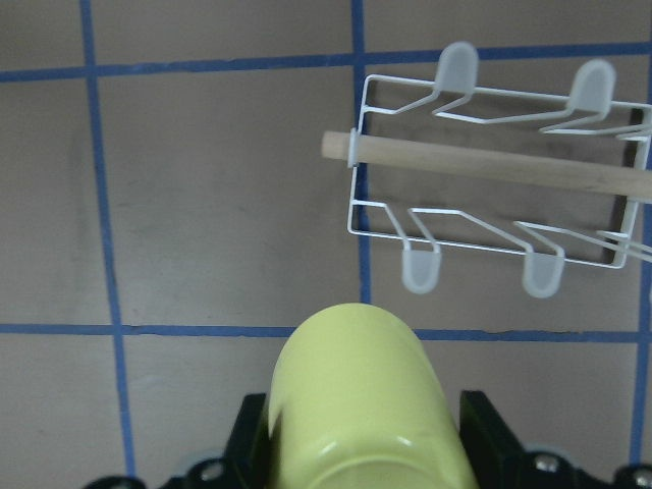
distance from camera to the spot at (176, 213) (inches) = 16.9
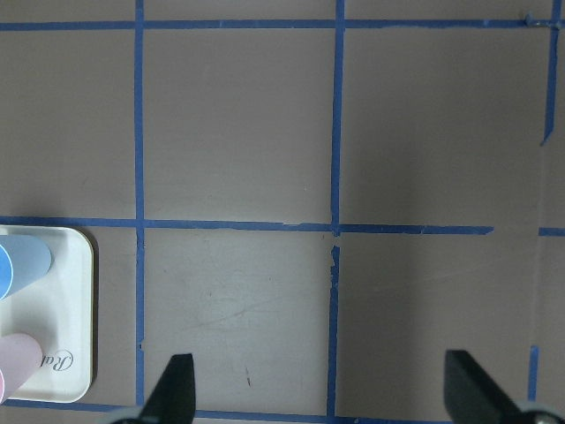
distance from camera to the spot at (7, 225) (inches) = 20.1
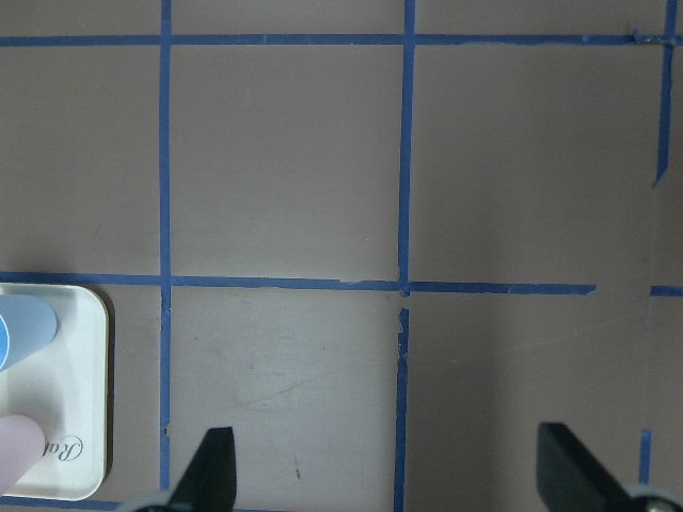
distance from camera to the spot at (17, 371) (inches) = 20.0
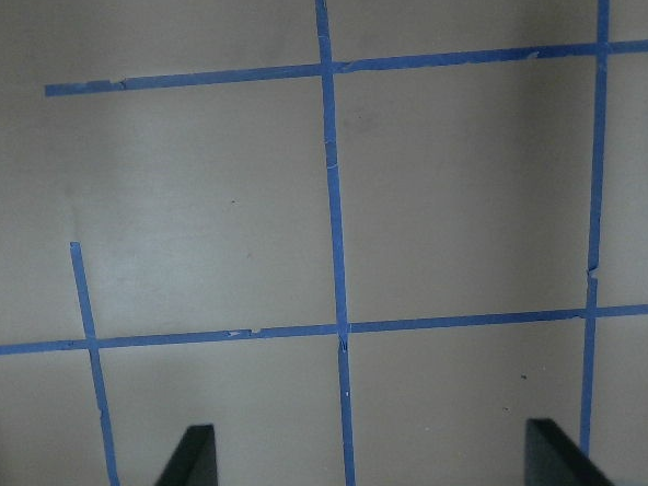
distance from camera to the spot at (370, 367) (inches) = 19.6
